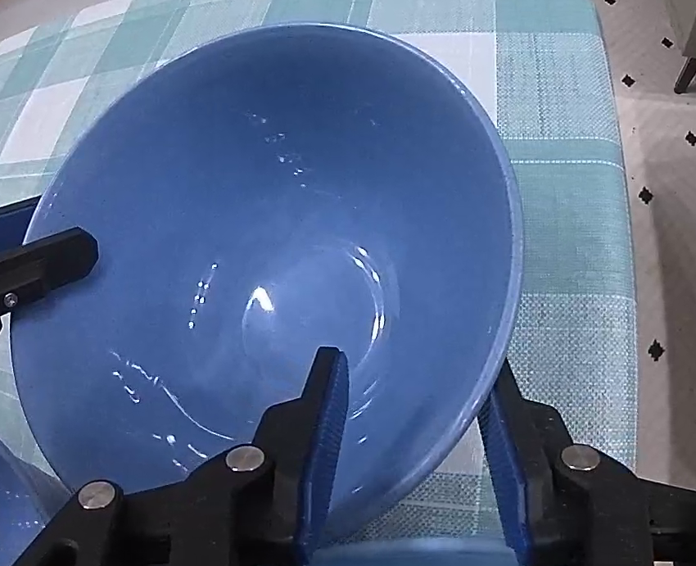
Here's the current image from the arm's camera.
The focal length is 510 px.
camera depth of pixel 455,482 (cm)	17.4
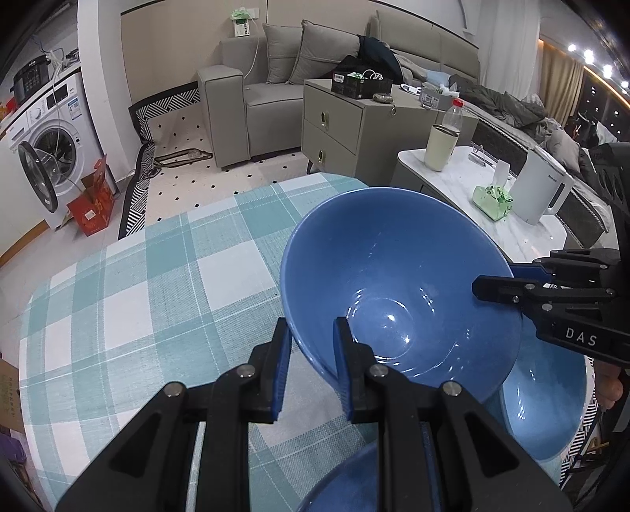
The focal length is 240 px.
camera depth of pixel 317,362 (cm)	10.3
